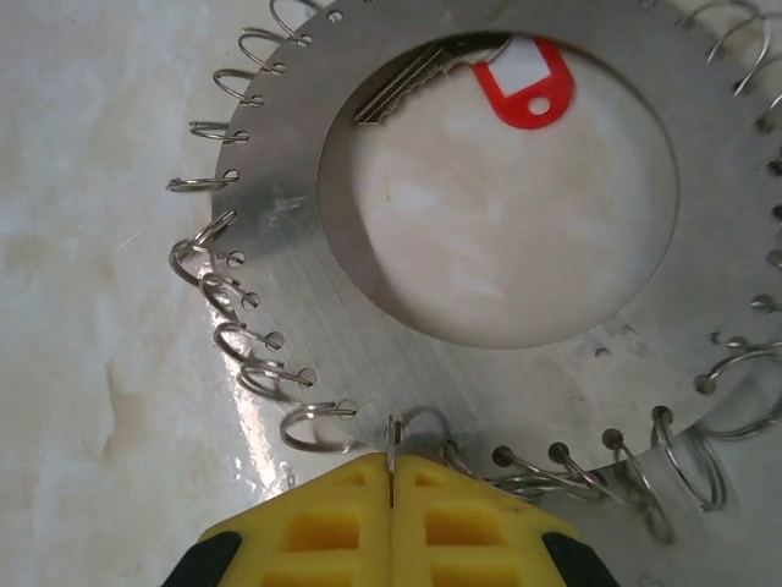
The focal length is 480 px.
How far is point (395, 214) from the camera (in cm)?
13.1
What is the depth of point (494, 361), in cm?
10.8
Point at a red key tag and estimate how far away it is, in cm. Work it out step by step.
Position in the image: (528, 84)
Opposite edges: (490, 103), (565, 63)
Size in the image = sqrt((565 - 490)^2 + (103 - 63)^2) = 85 px
Actual size ≈ 2.3 cm
Depth = focal length * actual size / size in the image = 480 * 2.3 / 85 = 13.0 cm
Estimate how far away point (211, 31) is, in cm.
15.3
